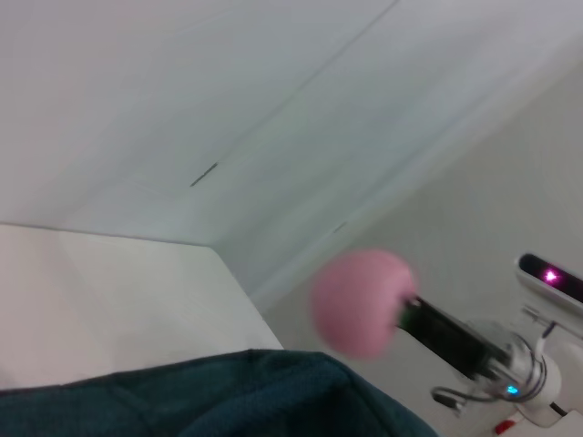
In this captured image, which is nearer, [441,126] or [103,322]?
[103,322]

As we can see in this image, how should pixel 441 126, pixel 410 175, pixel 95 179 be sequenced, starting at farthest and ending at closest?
pixel 410 175, pixel 441 126, pixel 95 179

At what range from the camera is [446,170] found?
4.970 ft

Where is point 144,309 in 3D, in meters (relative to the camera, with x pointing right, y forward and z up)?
(-0.156, 0.613, -0.097)

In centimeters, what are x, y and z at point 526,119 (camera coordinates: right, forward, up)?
(62.3, 145.5, 26.4)

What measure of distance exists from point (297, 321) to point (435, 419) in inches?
18.14

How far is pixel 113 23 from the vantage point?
386 mm

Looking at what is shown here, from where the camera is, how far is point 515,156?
1.468 meters

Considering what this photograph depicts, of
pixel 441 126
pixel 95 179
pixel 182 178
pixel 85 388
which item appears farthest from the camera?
pixel 441 126

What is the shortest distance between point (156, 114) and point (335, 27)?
0.657ft

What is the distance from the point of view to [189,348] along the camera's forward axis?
2.090ft

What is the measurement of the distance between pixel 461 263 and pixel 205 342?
1015 mm

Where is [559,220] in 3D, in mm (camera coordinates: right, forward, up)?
(706, 1446, 1)

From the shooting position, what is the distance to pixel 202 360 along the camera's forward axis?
0.608 metres

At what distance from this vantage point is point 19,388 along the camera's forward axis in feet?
1.319

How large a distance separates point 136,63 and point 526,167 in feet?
4.164

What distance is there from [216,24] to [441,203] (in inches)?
46.54

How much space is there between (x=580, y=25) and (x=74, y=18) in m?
1.029

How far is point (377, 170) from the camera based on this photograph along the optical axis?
1.094m

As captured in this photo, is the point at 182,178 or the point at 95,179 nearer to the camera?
the point at 95,179

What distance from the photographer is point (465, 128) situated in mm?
1249

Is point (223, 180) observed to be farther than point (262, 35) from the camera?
Yes

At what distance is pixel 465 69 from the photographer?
89.4cm
